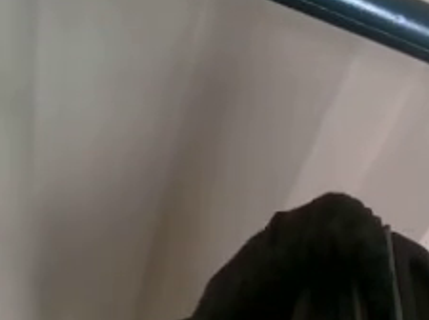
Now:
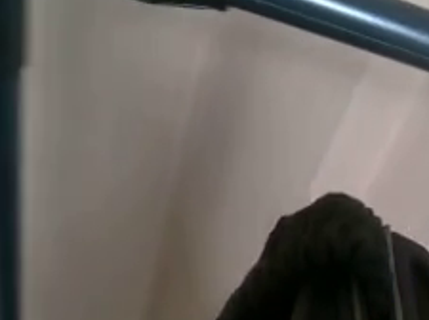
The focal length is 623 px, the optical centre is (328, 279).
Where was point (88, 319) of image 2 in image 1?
[85, 271]
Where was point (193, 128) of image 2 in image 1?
[187, 88]
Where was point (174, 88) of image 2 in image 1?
[168, 46]
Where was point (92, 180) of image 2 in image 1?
[87, 132]
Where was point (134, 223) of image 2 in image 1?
[129, 179]
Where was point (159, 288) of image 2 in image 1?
[153, 246]
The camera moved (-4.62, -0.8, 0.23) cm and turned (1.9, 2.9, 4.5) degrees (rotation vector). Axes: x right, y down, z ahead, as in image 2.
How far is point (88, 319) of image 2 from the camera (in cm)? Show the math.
In image 1: (85, 271)
Lens distortion: small
Without the rotation = (85, 271) rotated by (-1.9, -2.9, -4.5) degrees = (49, 312)
Parallax in x = 49 - 88 = -39 px
Pixels from centre = 49 - 328 = -279 px
Depth = (focal length * move right - pixels from centre * move ahead) / parallax = (623 * (-4.62) - (-279) * 0.23) / (-39) = (-2878.26 - (-64.17)) / (-39) = -2814.09 / (-39) = 72.2 cm
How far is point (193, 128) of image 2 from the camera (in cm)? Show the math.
In image 1: (187, 88)
Lens distortion: small
Without the rotation = (187, 88) rotated by (-1.9, -2.9, -4.5) degrees = (141, 121)
Parallax in x = 141 - 193 = -52 px
Pixels from centre = 141 - 328 = -187 px
Depth = (focal length * move right - pixels from centre * move ahead) / parallax = (623 * (-4.62) - (-187) * 0.23) / (-52) = (-2878.26 - (-43.01)) / (-52) = -2835.25 / (-52) = 54.5 cm
